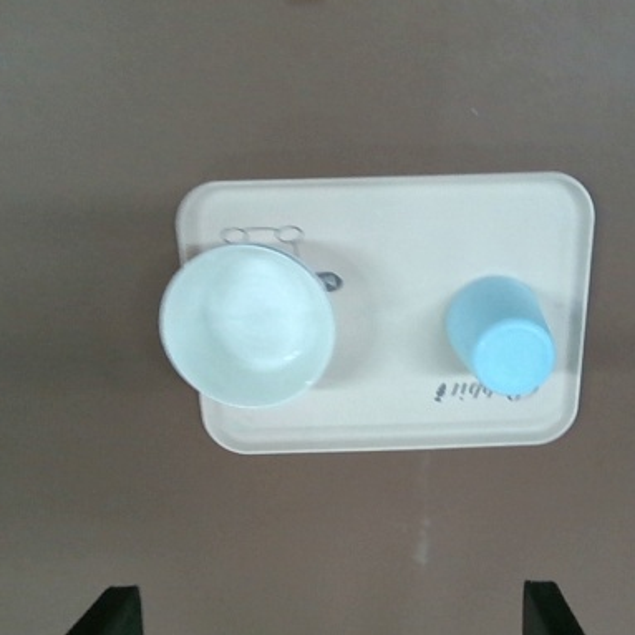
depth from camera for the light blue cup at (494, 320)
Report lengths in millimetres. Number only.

425

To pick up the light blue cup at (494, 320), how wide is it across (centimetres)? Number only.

6

